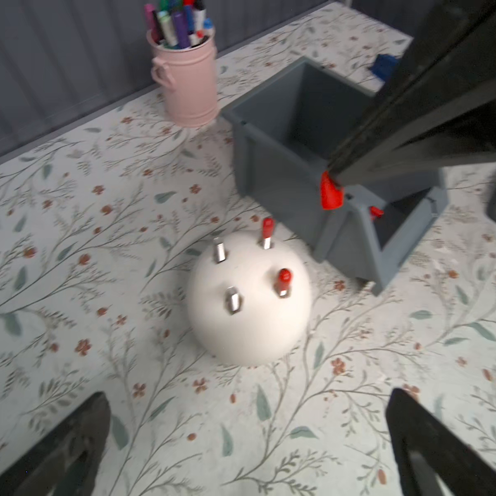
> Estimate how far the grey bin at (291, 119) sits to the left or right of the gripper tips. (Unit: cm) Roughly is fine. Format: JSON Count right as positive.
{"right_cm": 7}
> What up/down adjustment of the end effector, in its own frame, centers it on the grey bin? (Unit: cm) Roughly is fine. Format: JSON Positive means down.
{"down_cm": -6}
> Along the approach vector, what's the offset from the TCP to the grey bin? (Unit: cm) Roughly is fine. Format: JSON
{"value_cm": 40}
